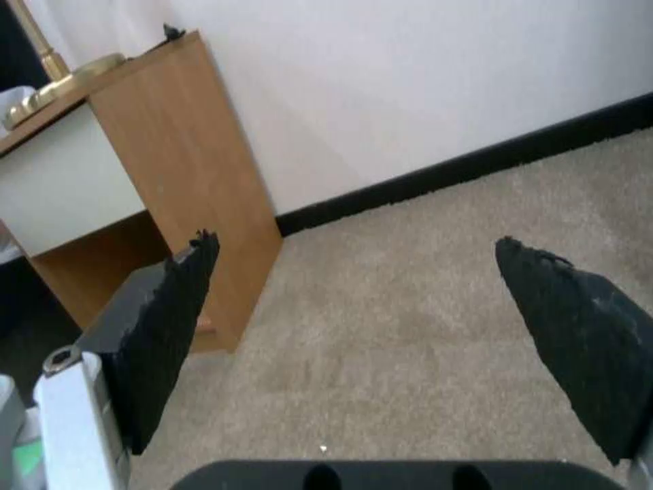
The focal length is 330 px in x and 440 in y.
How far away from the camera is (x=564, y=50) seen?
59.8 centimetres

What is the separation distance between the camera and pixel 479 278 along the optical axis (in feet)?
1.807

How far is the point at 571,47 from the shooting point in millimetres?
594

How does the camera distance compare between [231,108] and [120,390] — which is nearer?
[120,390]

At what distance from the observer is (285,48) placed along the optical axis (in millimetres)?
717

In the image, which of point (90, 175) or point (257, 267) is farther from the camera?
point (257, 267)

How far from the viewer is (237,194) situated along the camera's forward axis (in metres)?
0.780

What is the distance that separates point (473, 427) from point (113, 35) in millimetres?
977

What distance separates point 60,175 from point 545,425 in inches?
30.97

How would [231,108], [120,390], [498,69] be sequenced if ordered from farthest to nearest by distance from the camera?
[231,108]
[498,69]
[120,390]

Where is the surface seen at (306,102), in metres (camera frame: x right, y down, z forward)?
(-0.048, -0.250, 0.763)

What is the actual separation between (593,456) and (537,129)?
0.507 meters

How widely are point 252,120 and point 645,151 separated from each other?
2.611 feet

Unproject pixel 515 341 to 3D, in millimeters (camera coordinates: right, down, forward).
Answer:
(258, 98, 449)

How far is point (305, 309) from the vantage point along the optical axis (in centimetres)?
68.8

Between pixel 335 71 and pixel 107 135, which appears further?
pixel 335 71

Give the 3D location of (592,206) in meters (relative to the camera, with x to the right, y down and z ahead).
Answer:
(0.446, -0.050, 0.551)

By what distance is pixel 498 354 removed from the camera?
17.67 inches

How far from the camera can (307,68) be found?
72.7cm

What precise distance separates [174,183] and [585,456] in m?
0.670

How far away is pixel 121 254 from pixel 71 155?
0.379 m

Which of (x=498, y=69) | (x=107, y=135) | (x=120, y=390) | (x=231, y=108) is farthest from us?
(x=231, y=108)

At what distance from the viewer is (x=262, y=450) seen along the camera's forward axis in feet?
1.650
